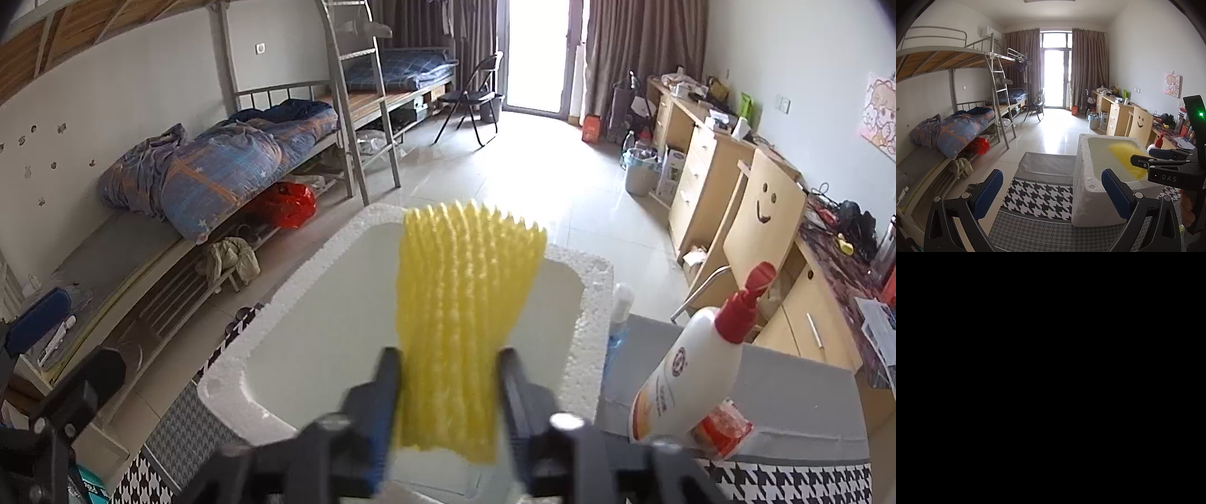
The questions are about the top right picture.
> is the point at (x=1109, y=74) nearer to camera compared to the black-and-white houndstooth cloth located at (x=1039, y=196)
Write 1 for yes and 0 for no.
0
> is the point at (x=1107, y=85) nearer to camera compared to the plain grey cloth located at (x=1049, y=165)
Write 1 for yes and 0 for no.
0
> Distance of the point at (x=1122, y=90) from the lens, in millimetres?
It's roughly 2300 millimetres from the lens.
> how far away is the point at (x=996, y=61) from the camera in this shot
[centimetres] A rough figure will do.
160 centimetres or so.
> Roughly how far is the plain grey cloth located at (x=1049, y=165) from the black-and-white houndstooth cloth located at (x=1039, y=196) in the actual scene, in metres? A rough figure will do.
About 0.13 metres apart.
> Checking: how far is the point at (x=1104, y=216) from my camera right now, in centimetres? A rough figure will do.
Depth: 17 centimetres.
